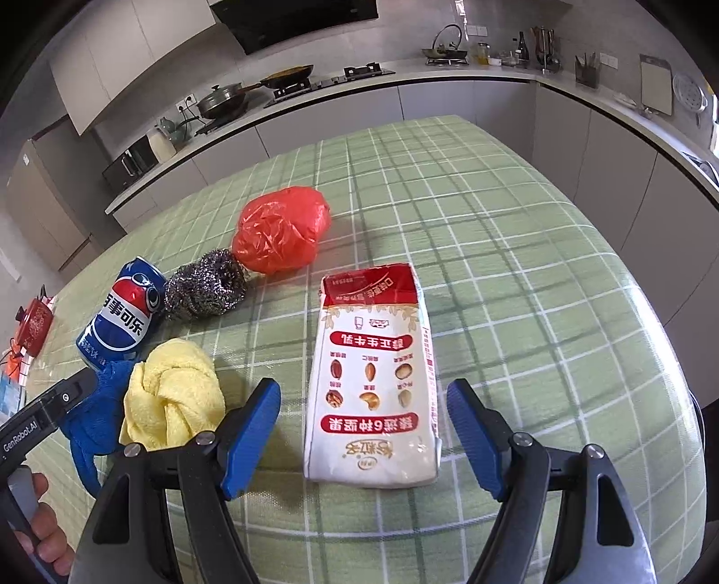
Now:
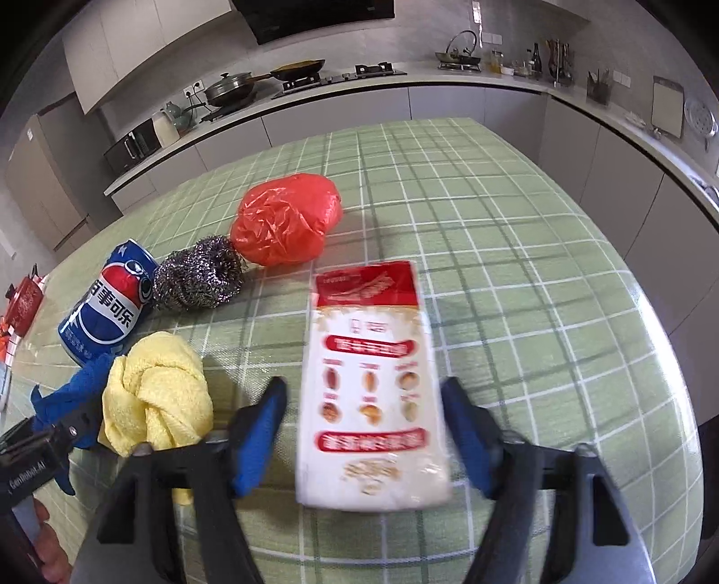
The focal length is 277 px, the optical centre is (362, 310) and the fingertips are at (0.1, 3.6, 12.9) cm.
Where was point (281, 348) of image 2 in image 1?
[283, 346]
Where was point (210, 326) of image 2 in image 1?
[218, 331]
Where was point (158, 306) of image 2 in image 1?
[170, 316]
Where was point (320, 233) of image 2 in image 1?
[312, 241]
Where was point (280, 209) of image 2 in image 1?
[274, 222]
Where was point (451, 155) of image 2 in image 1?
[436, 154]
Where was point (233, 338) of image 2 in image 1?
[240, 340]
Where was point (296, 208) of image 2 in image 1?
[289, 220]
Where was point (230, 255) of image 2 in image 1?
[233, 266]
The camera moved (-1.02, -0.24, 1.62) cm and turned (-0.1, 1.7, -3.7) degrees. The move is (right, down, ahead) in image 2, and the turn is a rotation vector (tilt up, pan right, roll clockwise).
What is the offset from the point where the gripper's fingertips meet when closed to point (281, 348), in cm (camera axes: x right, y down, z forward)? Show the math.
Same point in image 1: (283, 346)
Lens distortion: small
With the camera's turn undone = (283, 346) rotated by (0.1, -1.7, 3.7) degrees = (272, 340)
Parallax in x = 272 − 281 = -9 px, too small to triangulate
Depth ≈ 14.7 cm
Right of the camera = (x − centre x) × depth / focal length = (281 − 362) × 14.7 / 277 = -4.3 cm
Down from the camera = (y − centre y) × depth / focal length = (348 − 310) × 14.7 / 277 = 2.0 cm
From the fingertips = (right, down, depth) − fingertips = (-4.3, 2.0, 14.7) − (0.1, 3.6, 12.9) = (-4.4, -1.6, 1.8) cm
Between the fingers? no
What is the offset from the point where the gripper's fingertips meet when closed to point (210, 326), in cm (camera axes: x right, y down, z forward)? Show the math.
Same point in image 1: (218, 331)
Lens distortion: too large to triangulate
Depth ≈ 16.5 cm
Right of the camera ≈ -10.2 cm
Down from the camera ≈ 1.1 cm
From the fingertips = (right, down, depth) − fingertips = (-10.2, 1.1, 16.5) − (0.1, 3.6, 12.9) = (-10.3, -2.5, 3.6) cm
Between the fingers? no
